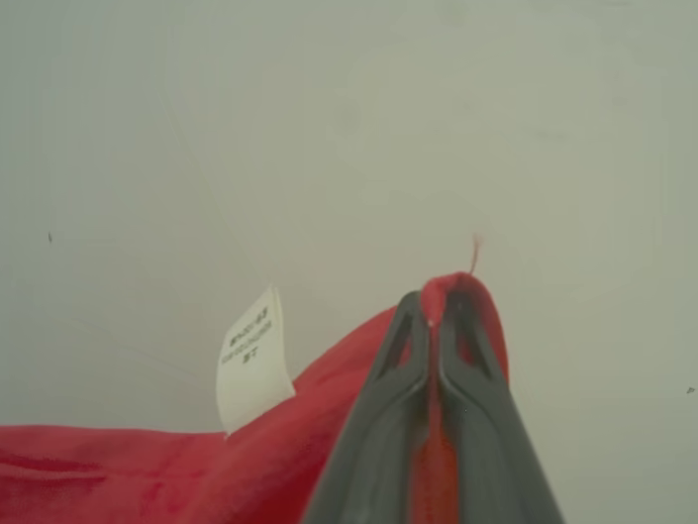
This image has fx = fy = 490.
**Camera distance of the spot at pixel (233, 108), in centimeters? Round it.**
around 41 cm

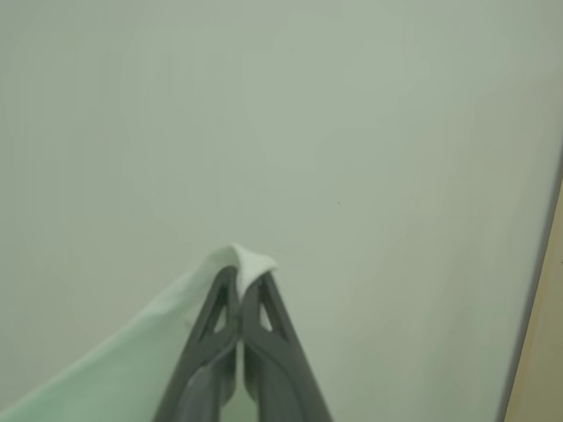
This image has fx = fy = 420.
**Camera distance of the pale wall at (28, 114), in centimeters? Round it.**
around 35 cm

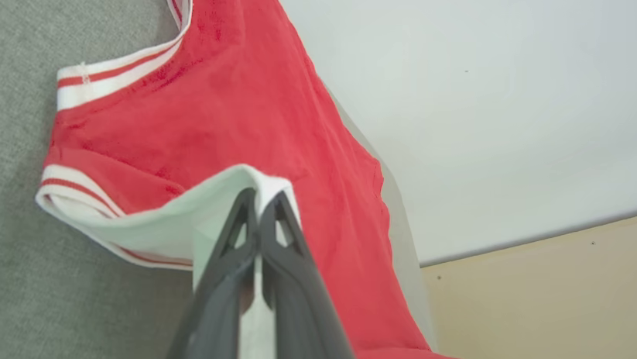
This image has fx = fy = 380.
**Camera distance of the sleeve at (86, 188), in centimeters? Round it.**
around 17 cm

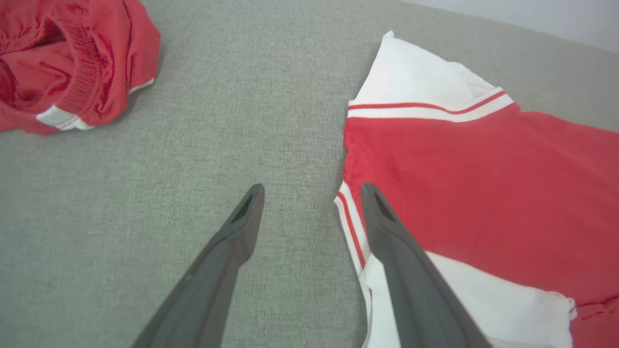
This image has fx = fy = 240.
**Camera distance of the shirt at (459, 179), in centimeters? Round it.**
around 19 cm

